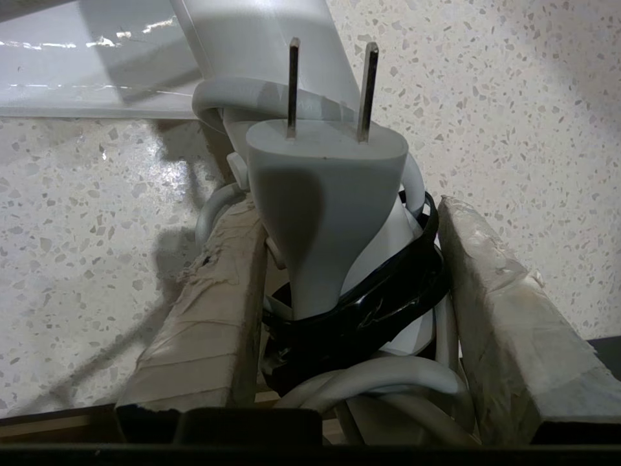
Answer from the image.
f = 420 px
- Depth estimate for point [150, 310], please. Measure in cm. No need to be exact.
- 19 cm
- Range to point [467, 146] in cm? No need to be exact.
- 21 cm
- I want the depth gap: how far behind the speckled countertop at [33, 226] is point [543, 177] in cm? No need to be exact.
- 5 cm
